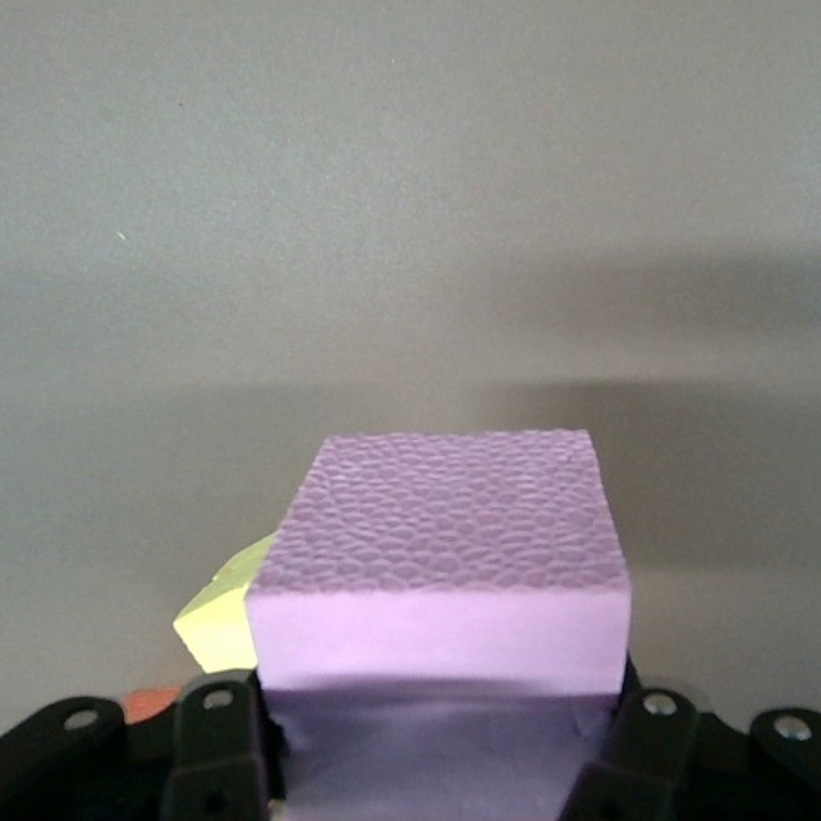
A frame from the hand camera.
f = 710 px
Query: Can you tell how far the pink block is from the camera?
Result: 112 mm
Query: Is the pink block more than 90 mm wide, edge to edge?
Result: no
